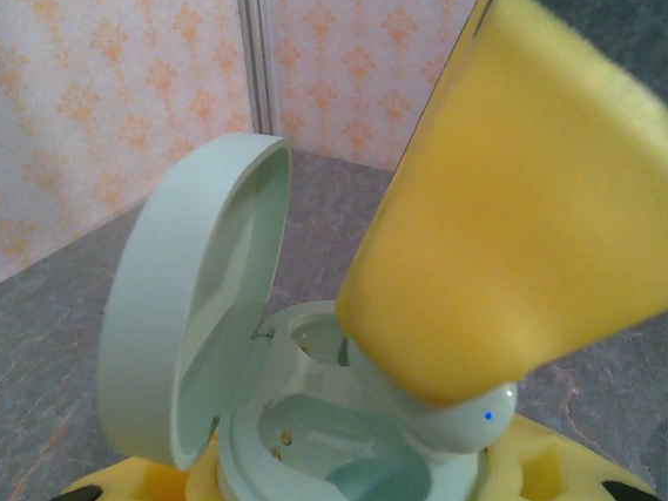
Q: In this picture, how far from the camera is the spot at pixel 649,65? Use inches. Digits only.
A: 1.5
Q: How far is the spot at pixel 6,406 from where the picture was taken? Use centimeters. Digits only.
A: 41.3
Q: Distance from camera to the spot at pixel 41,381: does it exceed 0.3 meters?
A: Yes.
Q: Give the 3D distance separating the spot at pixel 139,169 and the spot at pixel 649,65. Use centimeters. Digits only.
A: 75.7
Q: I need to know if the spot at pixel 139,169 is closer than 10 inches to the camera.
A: No.
